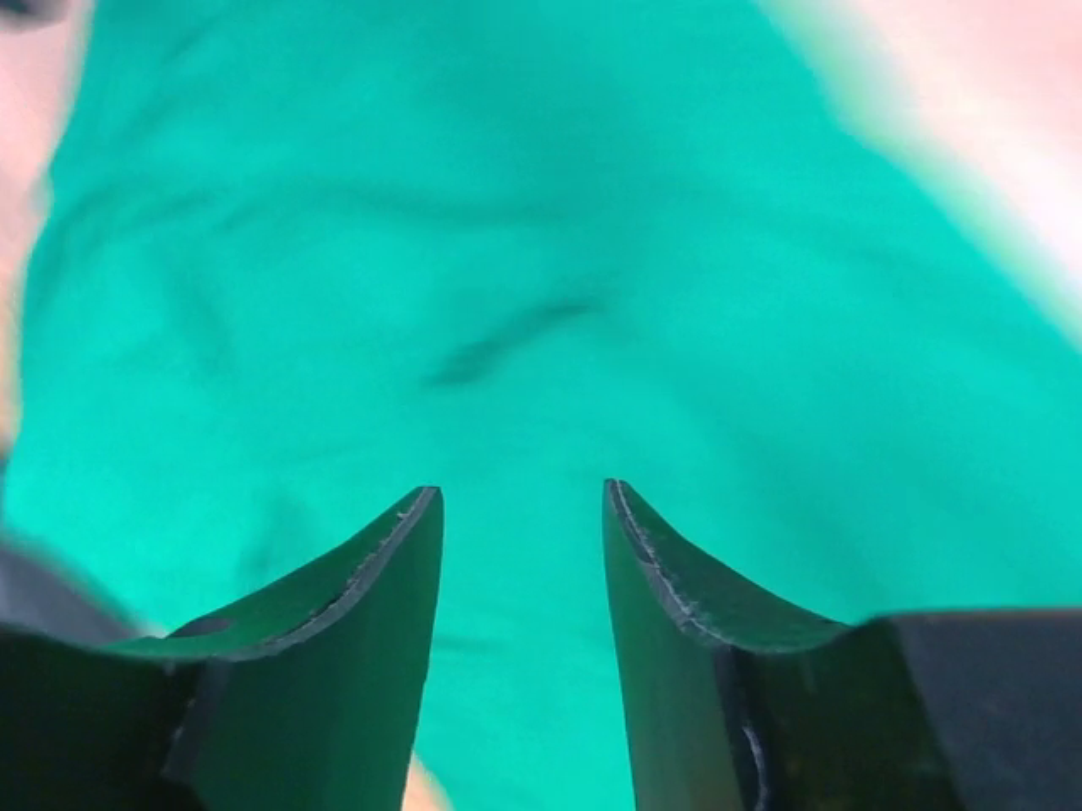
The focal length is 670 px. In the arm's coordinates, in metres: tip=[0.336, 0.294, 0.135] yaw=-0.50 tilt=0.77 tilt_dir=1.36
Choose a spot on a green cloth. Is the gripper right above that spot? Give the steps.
Green cloth: pixel (504, 252)
Spot straight below the gripper: (607, 421)
Gap right in the image ≈ -0.039 m
Gap up in the image ≈ 0.062 m
Image right, in the arm's axes = (cos(yaw), sin(yaw)) = (cos(-0.50), sin(-0.50)) = (0.878, -0.479)
Image up, in the arm's axes = (-sin(yaw), cos(yaw)) = (0.479, 0.878)
Move = gap right * image right + gap up * image up = -0.039 * (0.878, -0.479) + 0.062 * (0.479, 0.878) = (-0.005, 0.073) m
Target = tip + move = (0.336, 0.294) + (-0.005, 0.073) = (0.331, 0.367) m
Distance to move = sqrt((-0.005)^2 + 0.073^2) = 0.073 m
Lined up (within 0.02 m)? 0.073 >= 0.02, so no
